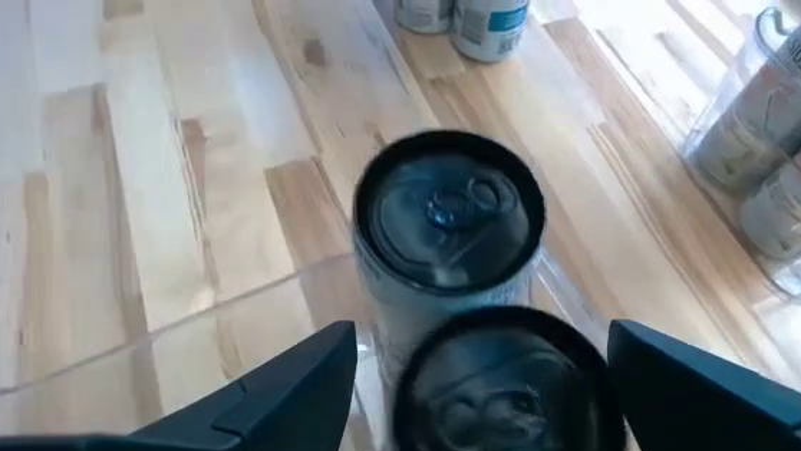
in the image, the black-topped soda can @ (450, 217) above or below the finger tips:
Above.
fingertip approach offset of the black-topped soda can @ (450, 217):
26 mm.
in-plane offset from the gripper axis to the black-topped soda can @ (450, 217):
Left 9 mm and up 22 mm.
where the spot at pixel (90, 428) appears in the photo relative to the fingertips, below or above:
Below.
